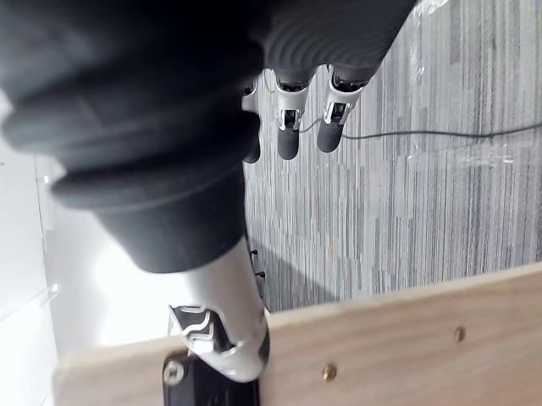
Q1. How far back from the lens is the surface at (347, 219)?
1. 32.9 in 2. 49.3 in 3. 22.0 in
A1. 2

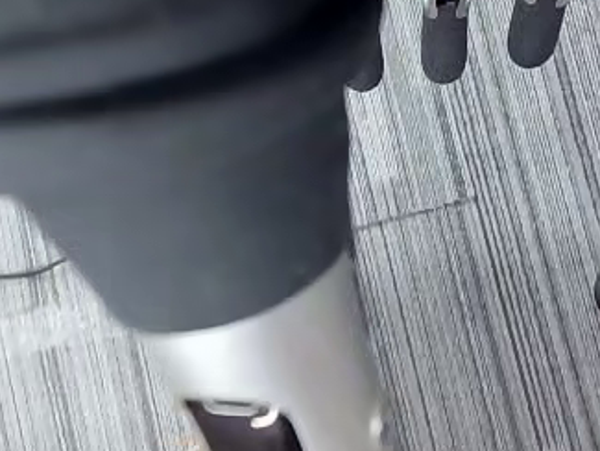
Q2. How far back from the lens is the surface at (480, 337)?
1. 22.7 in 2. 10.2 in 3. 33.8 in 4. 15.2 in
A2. 1

